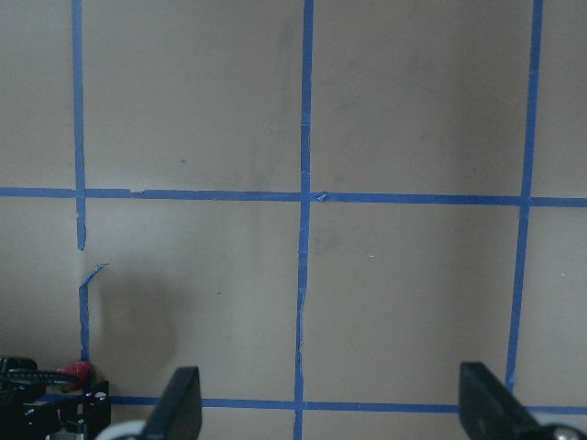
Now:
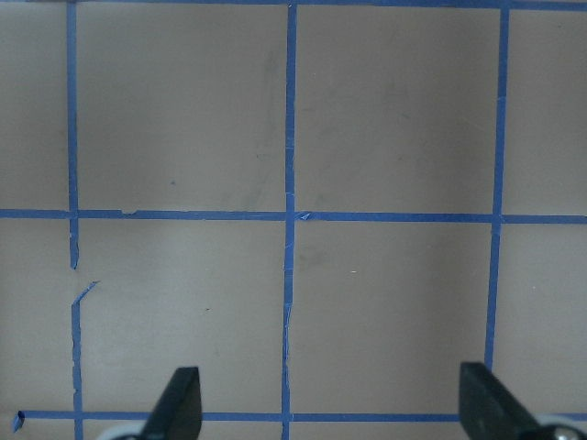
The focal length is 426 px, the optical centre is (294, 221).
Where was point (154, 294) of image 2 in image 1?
[164, 277]
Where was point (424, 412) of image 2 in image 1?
[443, 403]
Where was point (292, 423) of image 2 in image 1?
[305, 412]
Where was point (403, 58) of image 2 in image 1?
[428, 27]
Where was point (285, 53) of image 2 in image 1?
[302, 23]
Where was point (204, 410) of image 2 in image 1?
[215, 396]
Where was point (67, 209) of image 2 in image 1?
[74, 188]
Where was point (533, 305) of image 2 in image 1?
[561, 293]
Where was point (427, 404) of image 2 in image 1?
[447, 395]
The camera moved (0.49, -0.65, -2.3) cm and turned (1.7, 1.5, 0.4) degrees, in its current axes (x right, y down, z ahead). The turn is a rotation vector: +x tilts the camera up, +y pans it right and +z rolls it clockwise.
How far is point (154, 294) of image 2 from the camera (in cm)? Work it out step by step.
Match in image 1: (164, 277)
Lens distortion: small
With the camera's turn undone = (164, 277) rotated by (-1.7, -1.5, -0.4) degrees = (152, 291)
Parallax in y = 291 - 294 = -3 px, too small to triangulate
Estimated depth ≈ 48.8 cm
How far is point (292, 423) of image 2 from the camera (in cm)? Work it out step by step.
Match in image 1: (305, 412)
Lens distortion: small
With the camera's turn undone = (305, 412) rotated by (-1.7, -1.5, -0.4) degrees = (295, 427)
Parallax in y = 427 - 423 = 4 px, too small to triangulate
Estimated depth ≈ 50.5 cm
